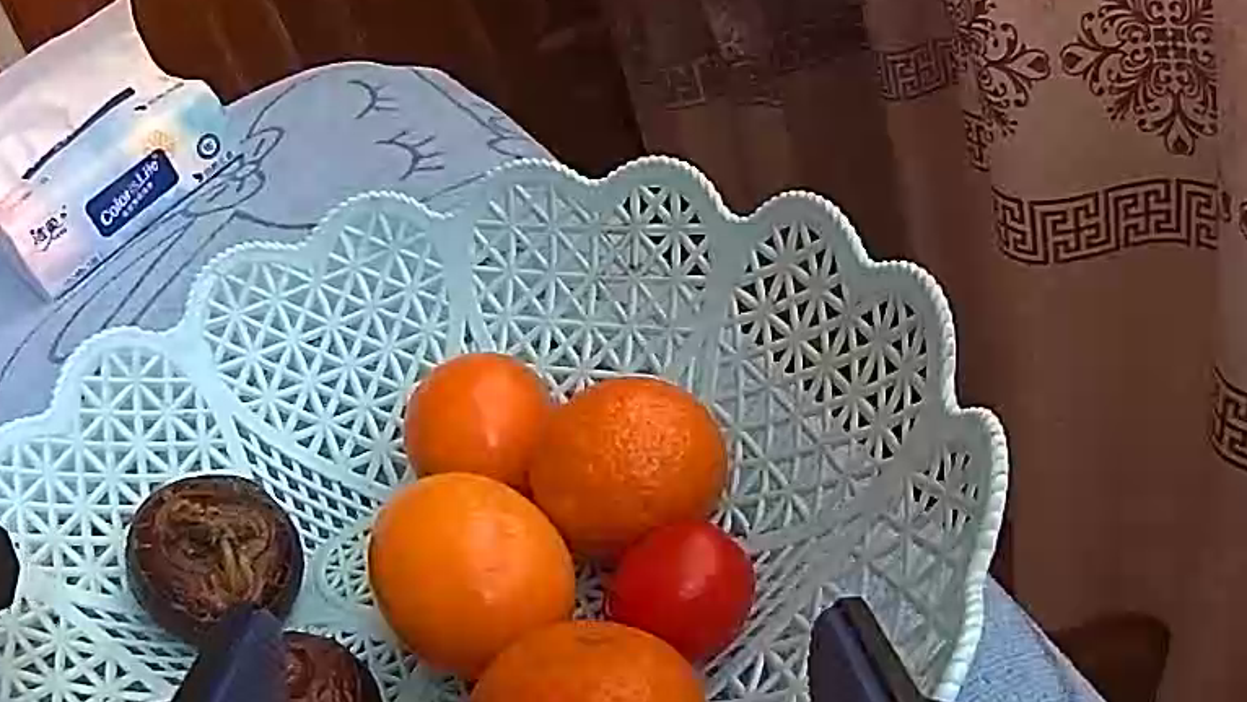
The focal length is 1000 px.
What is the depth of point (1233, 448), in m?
0.41
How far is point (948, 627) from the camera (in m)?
0.12
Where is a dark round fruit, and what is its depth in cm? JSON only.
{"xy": [209, 544], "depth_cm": 20.6}
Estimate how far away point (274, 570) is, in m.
0.21
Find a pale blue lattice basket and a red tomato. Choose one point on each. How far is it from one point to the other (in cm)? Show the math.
Pale blue lattice basket: pixel (870, 484), depth: about 17.0 cm
Red tomato: pixel (689, 580), depth: about 17.2 cm
Difference across the image: about 3.6 cm
Depth difference = 17.2 - 17.0 = 0.2 cm
Straight-line distance = sqrt(difference across the image^2 + depth difference^2) = sqrt(3.6^2 + 0.2^2) = 3.6 cm
